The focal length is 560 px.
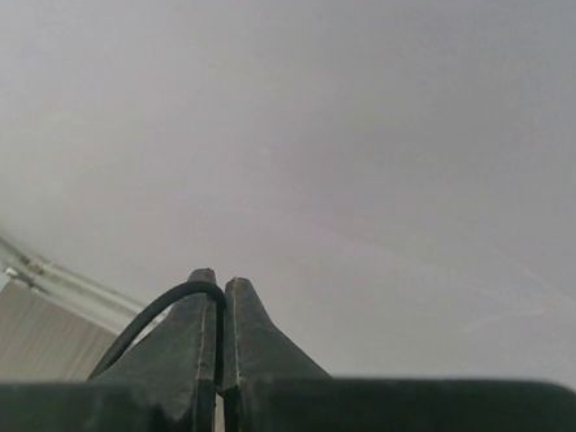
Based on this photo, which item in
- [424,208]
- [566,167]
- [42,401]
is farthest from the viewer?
[424,208]

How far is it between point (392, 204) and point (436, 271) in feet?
0.15

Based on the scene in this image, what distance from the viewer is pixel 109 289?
610mm

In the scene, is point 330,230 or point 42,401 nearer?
point 42,401

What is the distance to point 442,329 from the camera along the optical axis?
287 millimetres

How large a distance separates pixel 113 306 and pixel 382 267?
430mm

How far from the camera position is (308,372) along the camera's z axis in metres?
0.08

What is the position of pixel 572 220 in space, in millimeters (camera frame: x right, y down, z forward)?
(84, 1, 176)

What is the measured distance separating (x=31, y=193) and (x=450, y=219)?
328 mm

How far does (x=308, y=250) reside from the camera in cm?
27.8

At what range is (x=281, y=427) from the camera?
0.108 feet

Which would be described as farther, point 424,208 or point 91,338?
point 91,338

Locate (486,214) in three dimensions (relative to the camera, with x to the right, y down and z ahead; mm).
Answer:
(64, -1, 191)

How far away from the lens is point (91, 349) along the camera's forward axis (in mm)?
599

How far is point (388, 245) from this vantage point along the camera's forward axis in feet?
0.78

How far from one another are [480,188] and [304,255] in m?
0.12

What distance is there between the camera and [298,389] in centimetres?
3.4

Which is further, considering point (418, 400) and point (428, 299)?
point (428, 299)

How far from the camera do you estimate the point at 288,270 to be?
0.31 meters

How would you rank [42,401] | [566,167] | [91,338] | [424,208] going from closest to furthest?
1. [42,401]
2. [566,167]
3. [424,208]
4. [91,338]

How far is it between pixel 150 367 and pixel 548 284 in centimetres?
17.1

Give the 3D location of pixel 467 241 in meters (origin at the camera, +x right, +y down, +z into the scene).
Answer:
(0.064, 0.009, 0.209)

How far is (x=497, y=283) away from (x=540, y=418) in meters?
0.20
